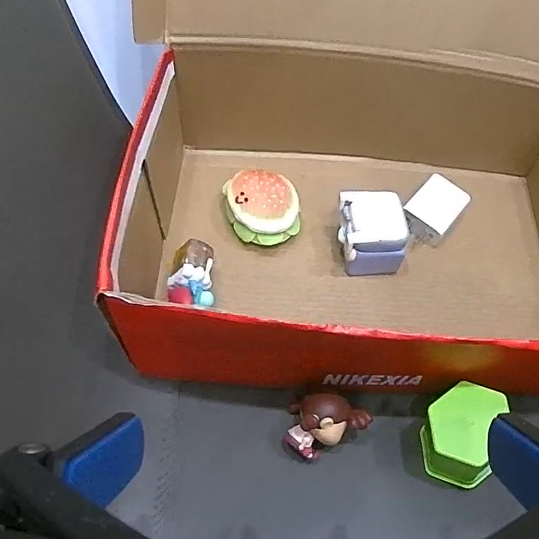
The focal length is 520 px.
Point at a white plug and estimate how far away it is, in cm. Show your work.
Pixel: (436, 210)
Endpoints: (413, 194), (453, 222)
Size in pixels = sqrt((453 - 413)**2 + (222 - 194)**2) = 49 px
Actual size ~ 3.7 cm
Distance = focal length * actual size / size in pixels = 520 * 3.7 / 49 = 39.3 cm
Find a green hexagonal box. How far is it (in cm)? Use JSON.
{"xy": [459, 432], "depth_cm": 27.0}
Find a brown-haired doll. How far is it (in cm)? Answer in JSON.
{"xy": [322, 425], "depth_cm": 28.7}
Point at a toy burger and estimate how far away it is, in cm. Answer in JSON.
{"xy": [262, 206], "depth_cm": 35.7}
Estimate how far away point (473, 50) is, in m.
0.327
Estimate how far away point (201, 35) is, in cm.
31.6
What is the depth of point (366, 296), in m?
0.365
